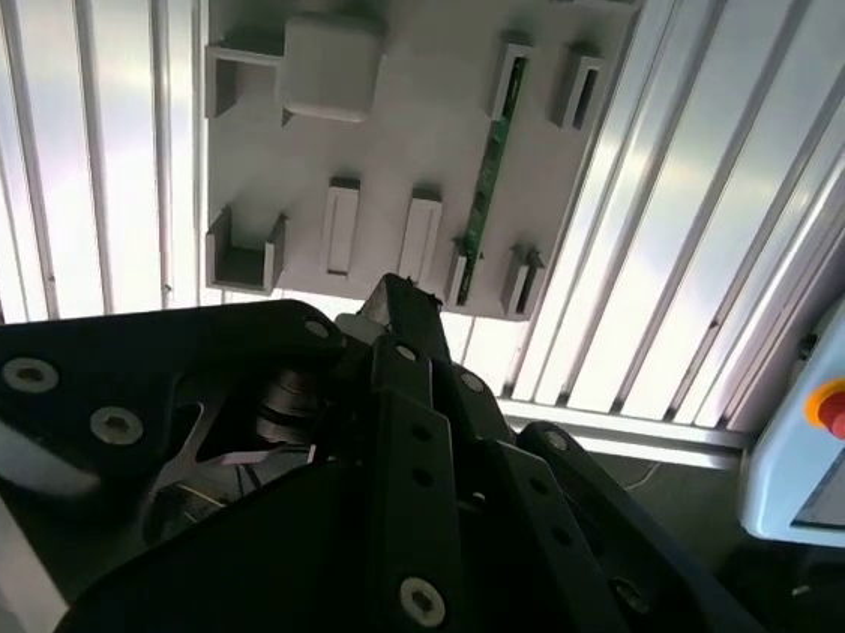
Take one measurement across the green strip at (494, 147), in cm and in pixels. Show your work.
Actual size ≈ 12.8 cm
Edge pixels: (458, 294), (517, 58)
Apparent size = √((517 - 458)² + (294 - 58)²) = 243 px
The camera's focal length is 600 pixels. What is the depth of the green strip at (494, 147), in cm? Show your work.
Depth = focal length · actual size / apparent size = 600 · 12.8 / 243 = 31.6 cm
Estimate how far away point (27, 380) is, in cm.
7.5
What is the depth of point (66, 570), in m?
0.068
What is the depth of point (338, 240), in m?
0.350
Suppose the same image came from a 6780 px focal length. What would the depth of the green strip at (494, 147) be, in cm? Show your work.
Depth = focal length · actual size / apparent size = 6780 · 12.8 / 243 = 357.1 cm
